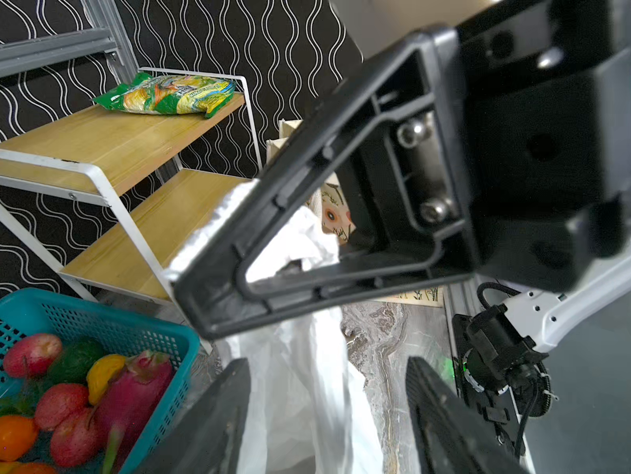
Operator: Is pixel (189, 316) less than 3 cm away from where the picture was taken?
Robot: no
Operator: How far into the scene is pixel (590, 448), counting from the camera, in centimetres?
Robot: Measured from the camera, pixel (590, 448) is 37.9 cm away.
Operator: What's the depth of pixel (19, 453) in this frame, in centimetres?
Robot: Pixel (19, 453) appears at a camera distance of 38.5 cm.
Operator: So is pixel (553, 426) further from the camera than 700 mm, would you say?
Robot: no
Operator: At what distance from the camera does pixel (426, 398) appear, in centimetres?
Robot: In camera coordinates, pixel (426, 398) has a depth of 8.2 cm.
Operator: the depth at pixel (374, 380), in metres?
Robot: In camera coordinates, pixel (374, 380) has a depth of 0.455 m.
